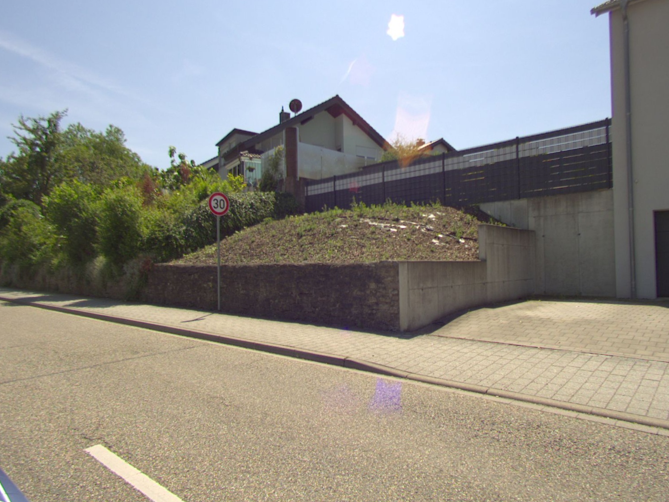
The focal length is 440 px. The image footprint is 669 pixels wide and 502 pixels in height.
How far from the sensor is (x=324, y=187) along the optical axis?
1869cm

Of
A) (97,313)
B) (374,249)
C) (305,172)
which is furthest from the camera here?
(305,172)

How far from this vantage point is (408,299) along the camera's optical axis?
7.75m

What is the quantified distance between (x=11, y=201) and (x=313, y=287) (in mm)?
32978

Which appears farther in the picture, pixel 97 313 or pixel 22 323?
pixel 97 313

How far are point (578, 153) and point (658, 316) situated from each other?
236 inches

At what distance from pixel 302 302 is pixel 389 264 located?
95.2 inches

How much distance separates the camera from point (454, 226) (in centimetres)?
1208

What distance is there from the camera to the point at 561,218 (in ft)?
40.0

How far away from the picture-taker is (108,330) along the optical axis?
9.72 metres

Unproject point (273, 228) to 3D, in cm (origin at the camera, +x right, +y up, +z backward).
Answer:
(-208, 75, -1547)

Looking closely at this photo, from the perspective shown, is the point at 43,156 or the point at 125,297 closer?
the point at 125,297

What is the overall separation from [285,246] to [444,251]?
4584mm

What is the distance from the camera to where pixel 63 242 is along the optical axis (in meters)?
20.1

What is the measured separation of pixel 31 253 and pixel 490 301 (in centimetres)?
2310

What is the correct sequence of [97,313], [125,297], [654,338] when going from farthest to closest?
[125,297], [97,313], [654,338]

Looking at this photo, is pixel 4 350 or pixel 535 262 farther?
pixel 535 262

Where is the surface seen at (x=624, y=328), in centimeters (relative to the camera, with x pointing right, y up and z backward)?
(448, -116, -675)

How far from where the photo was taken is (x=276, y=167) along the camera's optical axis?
20.1 meters

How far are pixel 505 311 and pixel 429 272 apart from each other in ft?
6.39

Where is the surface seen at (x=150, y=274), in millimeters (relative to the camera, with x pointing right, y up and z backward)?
(-5882, -744, -14414)

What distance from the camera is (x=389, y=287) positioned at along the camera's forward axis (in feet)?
26.5

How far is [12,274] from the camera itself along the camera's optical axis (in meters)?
25.1
